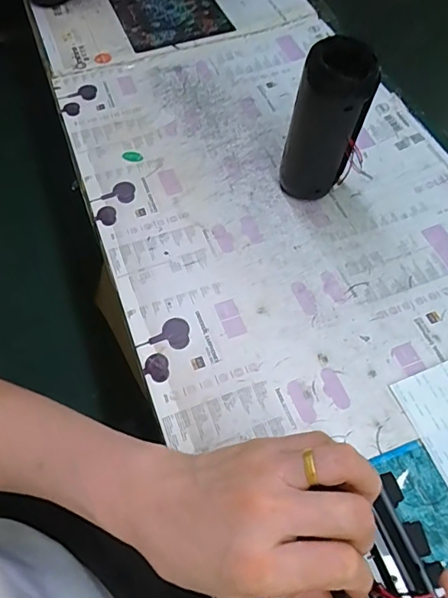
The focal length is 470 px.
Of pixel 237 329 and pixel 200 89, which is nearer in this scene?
pixel 237 329

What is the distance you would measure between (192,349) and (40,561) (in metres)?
0.199

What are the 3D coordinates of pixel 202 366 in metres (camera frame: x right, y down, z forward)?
(-0.018, 0.057, 0.393)

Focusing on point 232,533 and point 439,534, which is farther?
point 439,534

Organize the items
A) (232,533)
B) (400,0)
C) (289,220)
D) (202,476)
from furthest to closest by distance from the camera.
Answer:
1. (400,0)
2. (289,220)
3. (202,476)
4. (232,533)

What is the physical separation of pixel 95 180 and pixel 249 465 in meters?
0.362

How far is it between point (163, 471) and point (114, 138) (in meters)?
0.400

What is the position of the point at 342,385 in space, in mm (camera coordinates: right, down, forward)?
(98, 72, 386)

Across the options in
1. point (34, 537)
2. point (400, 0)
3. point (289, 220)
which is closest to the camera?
point (34, 537)

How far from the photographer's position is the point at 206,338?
406 mm

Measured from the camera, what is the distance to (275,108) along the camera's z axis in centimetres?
56.1

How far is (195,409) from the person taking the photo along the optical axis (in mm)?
374

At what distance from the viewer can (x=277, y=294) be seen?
16.99 inches

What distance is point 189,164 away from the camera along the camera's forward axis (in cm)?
51.5

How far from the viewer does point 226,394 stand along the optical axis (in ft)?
1.249

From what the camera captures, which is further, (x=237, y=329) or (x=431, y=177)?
(x=431, y=177)

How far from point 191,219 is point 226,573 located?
331mm

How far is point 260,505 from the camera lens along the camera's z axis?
9.26 inches

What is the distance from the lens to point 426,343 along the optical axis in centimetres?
40.5

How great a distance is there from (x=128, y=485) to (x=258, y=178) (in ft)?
1.133

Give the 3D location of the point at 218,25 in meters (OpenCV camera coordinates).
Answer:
(-0.008, -0.383, 0.654)

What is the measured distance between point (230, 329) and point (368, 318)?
0.124 metres

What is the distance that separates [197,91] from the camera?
1.899 ft
